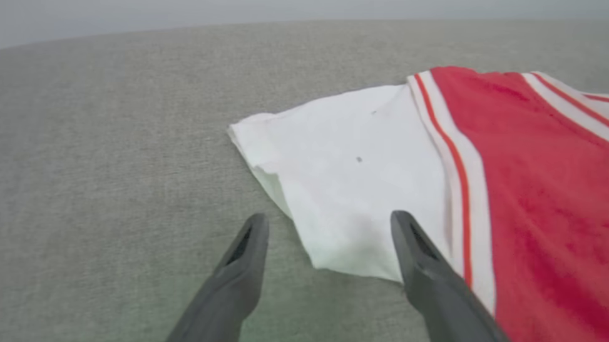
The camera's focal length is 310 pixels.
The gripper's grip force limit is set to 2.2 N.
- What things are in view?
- A red and white garment, a grey surface and two dark gripper fingers.
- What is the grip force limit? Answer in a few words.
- 2.2 N
- Where along the depth axis is the surface at column 151, row 49, counting from the camera? Tell me briefly.
- Somewhere near 243 millimeters.
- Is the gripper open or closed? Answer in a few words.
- It is open.
- What's the distance from my viewpoint to the surface at column 445, row 107? Tell me briefly.
- The depth is 190 millimeters.
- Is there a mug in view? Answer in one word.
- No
